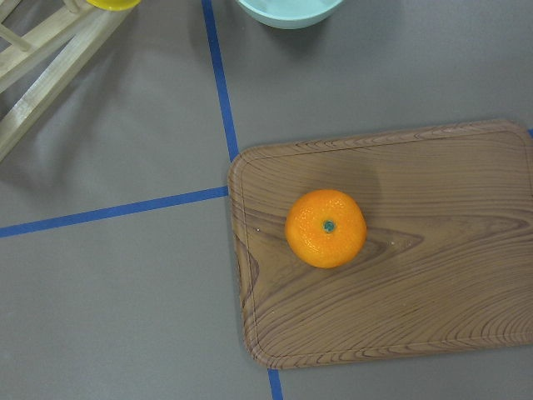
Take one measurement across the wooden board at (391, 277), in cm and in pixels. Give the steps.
True size ≈ 21.6 cm
Endpoints: (377, 134), (400, 356)
Size in the image = √((400 − 377)² + (356 − 134)²) = 223 px
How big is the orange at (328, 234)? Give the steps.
True size ≈ 6.9 cm
Endpoints: (307, 193), (343, 264)
Size in the image = √((343 − 307)² + (264 − 193)²) = 80 px
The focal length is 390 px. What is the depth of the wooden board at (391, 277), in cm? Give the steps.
Depth = focal length × true size / size in the image = 390 × 21.6 / 223 = 37.8 cm
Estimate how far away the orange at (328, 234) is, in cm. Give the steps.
Depth = focal length × true size / size in the image = 390 × 6.9 / 80 = 33.6 cm
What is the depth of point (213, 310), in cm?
38.6
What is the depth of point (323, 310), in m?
0.373
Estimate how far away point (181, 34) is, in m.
0.409
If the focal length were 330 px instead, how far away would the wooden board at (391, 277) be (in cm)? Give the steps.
Depth = focal length × true size / size in the image = 330 × 21.6 / 223 = 32.0 cm
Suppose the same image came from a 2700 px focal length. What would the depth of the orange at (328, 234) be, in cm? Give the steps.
Depth = focal length × true size / size in the image = 2700 × 6.9 / 80 = 232.9 cm
